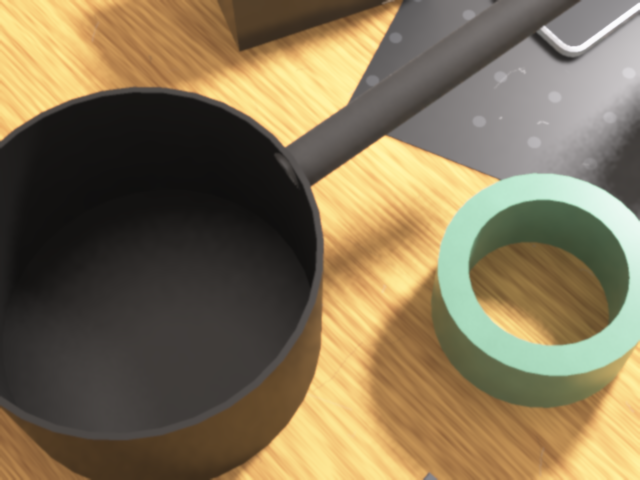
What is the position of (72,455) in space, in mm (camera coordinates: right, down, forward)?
(-109, 95, 509)

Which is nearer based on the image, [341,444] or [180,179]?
[341,444]

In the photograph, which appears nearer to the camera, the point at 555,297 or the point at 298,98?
the point at 555,297

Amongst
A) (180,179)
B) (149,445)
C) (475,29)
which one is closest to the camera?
(149,445)

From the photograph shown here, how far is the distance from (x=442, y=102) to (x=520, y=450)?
0.657 feet

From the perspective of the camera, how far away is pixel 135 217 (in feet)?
2.017

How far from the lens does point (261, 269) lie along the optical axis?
1.968 ft

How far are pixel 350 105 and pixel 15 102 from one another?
223mm

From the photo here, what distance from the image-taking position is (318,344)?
0.561 m

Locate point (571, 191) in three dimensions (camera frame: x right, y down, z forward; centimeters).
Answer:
(12.3, -2.4, 56.7)

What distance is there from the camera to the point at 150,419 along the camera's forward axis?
1.857ft

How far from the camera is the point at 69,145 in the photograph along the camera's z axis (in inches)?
22.17

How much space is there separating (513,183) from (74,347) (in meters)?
0.234

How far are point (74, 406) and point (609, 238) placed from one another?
0.274 metres

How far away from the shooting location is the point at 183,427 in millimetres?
470

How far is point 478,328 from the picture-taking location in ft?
1.760

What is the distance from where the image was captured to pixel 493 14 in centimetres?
53.1
